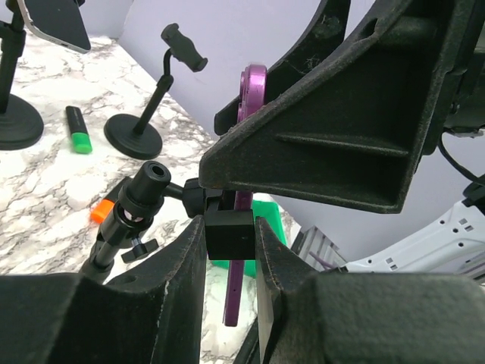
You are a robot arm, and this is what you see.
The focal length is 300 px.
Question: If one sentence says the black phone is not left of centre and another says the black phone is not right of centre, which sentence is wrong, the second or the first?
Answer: the first

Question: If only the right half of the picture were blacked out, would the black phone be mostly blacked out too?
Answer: no

